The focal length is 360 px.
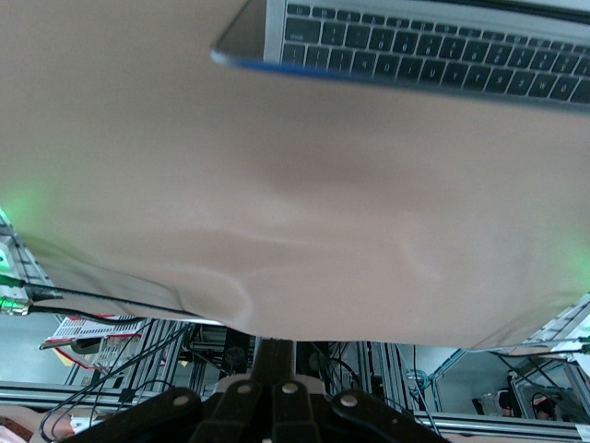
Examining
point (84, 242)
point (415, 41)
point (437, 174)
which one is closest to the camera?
point (415, 41)

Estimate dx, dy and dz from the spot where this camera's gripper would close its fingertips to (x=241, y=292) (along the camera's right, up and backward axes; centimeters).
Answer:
(-7.7, -4.1, -38.8)

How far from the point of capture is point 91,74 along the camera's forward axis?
1.031ft

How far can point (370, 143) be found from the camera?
359mm

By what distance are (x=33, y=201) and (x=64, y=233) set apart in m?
0.056

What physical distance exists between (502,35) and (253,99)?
21.0cm

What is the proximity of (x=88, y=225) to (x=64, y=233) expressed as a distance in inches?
1.70

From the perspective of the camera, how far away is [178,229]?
45.5cm

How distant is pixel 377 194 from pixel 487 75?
0.515ft

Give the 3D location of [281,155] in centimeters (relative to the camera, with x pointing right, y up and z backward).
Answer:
(-1.7, 7.3, -37.1)

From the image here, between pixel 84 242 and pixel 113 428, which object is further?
pixel 84 242

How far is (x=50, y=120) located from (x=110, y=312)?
362 millimetres

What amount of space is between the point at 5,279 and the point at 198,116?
0.417 m

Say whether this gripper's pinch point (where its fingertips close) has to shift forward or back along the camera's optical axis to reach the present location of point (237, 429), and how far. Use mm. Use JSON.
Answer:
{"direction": "back", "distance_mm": 74}

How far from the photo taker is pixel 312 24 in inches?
10.73

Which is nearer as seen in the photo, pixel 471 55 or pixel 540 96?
pixel 471 55

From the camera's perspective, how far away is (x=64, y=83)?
32.1cm

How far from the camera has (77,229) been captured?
0.460 metres

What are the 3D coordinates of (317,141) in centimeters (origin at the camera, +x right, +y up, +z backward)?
(2.0, 8.4, -35.9)

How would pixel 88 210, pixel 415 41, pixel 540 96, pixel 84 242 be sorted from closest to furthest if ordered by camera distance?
pixel 415 41, pixel 540 96, pixel 88 210, pixel 84 242

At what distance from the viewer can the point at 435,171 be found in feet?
1.251

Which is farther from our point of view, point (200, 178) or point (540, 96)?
point (200, 178)

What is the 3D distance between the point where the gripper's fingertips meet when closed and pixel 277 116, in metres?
0.242

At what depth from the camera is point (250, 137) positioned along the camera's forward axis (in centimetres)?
35.8

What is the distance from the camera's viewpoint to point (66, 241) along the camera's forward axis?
47.8cm

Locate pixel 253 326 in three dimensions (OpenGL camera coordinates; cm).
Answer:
(-7.8, -17.6, -62.3)

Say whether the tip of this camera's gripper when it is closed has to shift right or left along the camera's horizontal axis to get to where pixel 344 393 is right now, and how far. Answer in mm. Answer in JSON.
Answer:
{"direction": "right", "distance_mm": 25}
